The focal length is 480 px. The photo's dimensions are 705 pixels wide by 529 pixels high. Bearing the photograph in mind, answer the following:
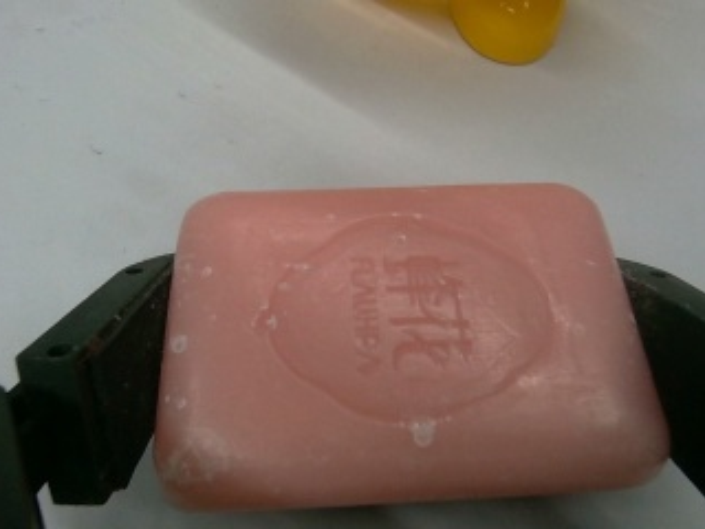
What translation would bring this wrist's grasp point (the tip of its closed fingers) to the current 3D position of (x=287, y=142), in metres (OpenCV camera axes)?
(-0.024, -0.038, 0.011)

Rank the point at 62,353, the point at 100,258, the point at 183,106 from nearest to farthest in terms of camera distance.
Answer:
1. the point at 62,353
2. the point at 100,258
3. the point at 183,106

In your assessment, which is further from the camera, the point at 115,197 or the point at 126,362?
the point at 115,197

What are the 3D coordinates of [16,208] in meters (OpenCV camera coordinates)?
(-0.080, -0.013, 0.112)

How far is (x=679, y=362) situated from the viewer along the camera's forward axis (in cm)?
7.4

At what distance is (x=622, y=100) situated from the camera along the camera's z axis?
13.5 centimetres

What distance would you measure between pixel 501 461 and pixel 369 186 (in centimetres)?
7.3

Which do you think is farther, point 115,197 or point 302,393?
point 115,197

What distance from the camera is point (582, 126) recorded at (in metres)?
0.130

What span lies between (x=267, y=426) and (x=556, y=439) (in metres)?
0.039

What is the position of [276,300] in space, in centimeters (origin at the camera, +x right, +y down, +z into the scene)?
(-1.1, 0.5, 7.2)

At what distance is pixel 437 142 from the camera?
126mm

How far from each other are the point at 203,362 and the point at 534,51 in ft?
0.414

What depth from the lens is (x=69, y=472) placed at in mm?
64

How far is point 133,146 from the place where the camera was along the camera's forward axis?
0.398 feet

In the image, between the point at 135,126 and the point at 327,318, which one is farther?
the point at 135,126

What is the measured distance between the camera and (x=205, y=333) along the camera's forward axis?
70 millimetres

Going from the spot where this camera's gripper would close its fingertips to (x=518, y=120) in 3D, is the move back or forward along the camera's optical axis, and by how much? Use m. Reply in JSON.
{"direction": "forward", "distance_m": 0.018}

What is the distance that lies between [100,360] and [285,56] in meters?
0.105

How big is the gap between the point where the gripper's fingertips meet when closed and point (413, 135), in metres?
0.044

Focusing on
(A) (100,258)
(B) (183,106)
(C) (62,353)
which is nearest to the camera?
(C) (62,353)

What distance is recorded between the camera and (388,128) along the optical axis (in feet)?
0.417

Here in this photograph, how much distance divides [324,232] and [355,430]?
31 mm

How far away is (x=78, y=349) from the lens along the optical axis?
2.44 inches

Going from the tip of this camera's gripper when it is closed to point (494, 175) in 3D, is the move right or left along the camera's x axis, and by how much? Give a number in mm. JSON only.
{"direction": "right", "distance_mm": 29}

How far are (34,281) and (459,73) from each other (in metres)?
0.121

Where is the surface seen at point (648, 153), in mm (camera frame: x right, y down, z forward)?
(79, -30, 127)
